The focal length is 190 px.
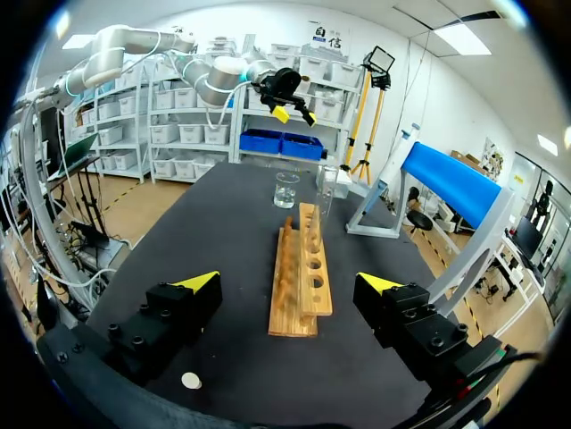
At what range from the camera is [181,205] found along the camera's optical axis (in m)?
0.459

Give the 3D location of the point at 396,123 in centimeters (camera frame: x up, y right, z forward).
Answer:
(118.0, 147.5, 209.2)

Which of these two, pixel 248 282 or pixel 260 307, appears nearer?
pixel 260 307

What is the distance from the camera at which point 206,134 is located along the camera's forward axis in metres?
1.825

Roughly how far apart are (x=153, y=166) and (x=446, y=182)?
2.692 m

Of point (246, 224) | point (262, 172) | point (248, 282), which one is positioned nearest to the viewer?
point (248, 282)

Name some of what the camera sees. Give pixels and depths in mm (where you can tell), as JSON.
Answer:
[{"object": "stopper", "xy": [192, 382]}, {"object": "rack", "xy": [302, 273], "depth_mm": 229}]

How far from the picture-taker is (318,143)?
2021mm

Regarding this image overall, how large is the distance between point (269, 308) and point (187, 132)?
214.6 centimetres

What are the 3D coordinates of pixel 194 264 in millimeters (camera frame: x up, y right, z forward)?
(-100, -174, 306)

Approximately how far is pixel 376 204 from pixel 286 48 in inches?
70.83

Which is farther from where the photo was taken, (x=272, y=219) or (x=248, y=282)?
(x=272, y=219)

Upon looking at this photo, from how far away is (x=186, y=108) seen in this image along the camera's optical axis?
1.590 meters

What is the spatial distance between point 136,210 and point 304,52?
8.617 ft

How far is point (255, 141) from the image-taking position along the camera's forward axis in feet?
5.892

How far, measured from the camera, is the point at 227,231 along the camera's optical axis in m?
0.402

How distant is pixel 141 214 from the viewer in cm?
148.3

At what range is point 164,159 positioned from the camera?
2.010 metres
